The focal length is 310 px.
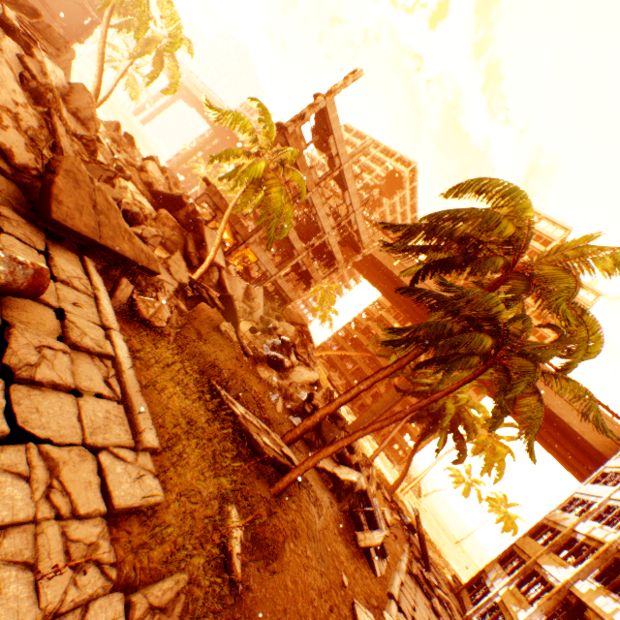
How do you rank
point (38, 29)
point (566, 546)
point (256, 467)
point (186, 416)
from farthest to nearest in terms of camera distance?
point (566, 546) → point (38, 29) → point (256, 467) → point (186, 416)

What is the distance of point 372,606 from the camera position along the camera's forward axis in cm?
970

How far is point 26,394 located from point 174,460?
2.47 metres

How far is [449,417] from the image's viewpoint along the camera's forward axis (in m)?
25.2

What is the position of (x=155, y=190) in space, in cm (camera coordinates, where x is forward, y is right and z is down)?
(2088, -1040, -806)

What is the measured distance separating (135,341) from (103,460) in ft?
11.5

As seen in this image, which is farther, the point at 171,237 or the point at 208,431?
the point at 171,237

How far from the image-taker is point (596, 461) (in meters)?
28.8

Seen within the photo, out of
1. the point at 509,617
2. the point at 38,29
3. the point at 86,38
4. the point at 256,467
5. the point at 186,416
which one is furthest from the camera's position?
the point at 86,38

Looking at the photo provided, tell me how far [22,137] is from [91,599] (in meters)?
9.49

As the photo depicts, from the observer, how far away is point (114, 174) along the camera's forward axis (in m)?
9.95

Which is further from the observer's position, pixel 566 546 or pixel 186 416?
pixel 566 546

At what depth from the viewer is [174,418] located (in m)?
6.07

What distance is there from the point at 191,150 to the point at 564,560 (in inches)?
3365

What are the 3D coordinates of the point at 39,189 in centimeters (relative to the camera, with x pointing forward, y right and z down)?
(737, -643, -287)

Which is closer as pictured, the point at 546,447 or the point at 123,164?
the point at 123,164

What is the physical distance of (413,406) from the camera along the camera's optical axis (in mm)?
8680

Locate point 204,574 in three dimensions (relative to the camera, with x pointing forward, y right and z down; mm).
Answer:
(4188, -1420, 3579)

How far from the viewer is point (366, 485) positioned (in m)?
14.1

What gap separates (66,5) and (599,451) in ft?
217

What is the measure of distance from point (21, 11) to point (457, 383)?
854 inches

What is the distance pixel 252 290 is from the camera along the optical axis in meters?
23.7

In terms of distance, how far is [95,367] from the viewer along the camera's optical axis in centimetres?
493
